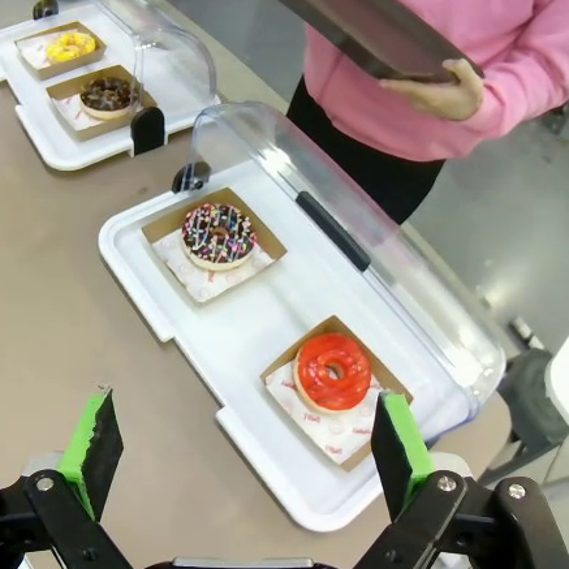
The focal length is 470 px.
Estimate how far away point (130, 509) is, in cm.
43.7
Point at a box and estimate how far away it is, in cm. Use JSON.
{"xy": [332, 326], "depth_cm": 55.7}
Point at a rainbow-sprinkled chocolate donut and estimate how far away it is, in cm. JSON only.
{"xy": [219, 237], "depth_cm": 58.7}
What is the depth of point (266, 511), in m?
0.460
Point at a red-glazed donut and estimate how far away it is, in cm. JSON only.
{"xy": [332, 374], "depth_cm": 52.4}
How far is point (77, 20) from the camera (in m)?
0.858
